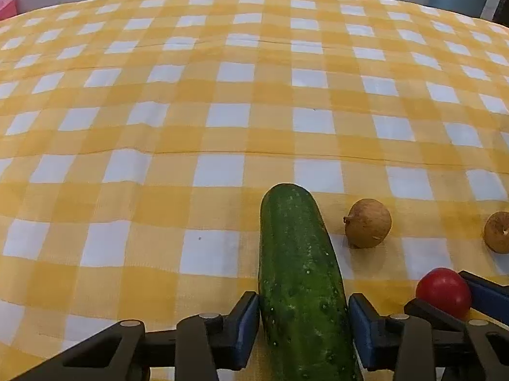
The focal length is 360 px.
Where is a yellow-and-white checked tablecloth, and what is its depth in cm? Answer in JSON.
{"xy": [218, 120], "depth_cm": 24.9}
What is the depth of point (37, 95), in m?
0.251
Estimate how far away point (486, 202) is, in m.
0.235
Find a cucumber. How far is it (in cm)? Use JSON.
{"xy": [301, 294], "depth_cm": 14.1}
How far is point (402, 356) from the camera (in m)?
0.083
